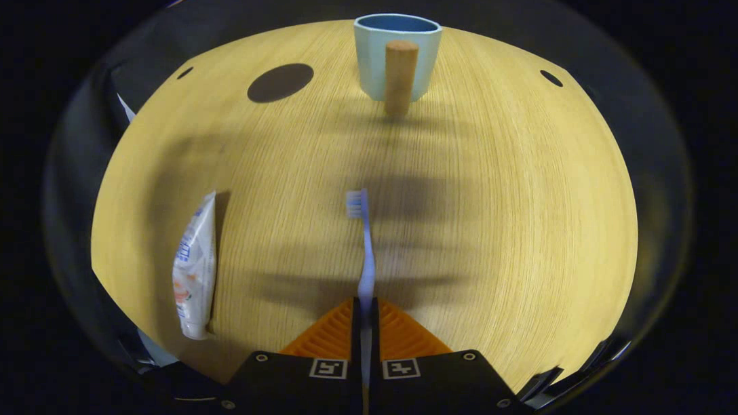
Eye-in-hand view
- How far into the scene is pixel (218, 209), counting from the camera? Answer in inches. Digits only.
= 7.4
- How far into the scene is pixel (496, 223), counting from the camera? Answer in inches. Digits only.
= 6.9
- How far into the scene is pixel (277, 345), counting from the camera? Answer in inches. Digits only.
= 5.9
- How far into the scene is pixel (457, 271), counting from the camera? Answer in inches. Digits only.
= 6.5
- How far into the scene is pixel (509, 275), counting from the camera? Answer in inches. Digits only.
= 6.3
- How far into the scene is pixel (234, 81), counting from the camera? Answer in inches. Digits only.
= 10.0
